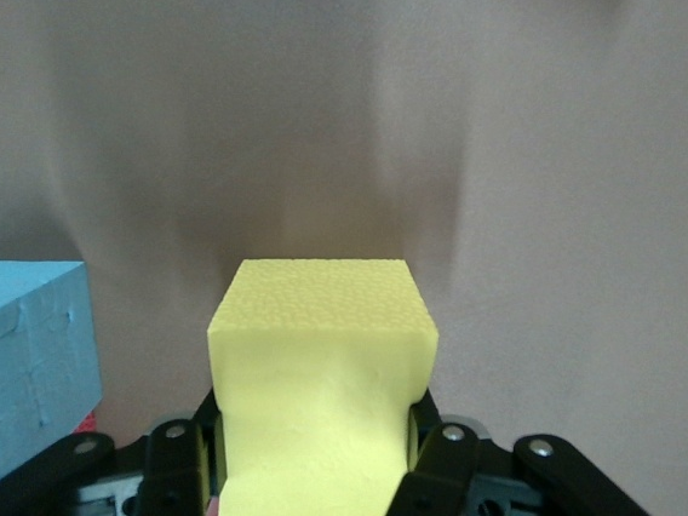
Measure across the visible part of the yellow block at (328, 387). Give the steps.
Real size ≈ 5.8 cm
Opposite edges: (215, 387), (425, 387)
Size in the image = 425 - 215 = 210 px
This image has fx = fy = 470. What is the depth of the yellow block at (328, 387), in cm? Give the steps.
Distance = focal length × real size / size in the image = 470 × 5.8 / 210 = 13.0 cm
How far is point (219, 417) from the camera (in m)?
0.13
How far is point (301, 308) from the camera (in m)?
0.13
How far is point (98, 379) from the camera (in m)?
0.19
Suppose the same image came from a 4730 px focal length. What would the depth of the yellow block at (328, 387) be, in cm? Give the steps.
Distance = focal length × real size / size in the image = 4730 × 5.8 / 210 = 130.6 cm
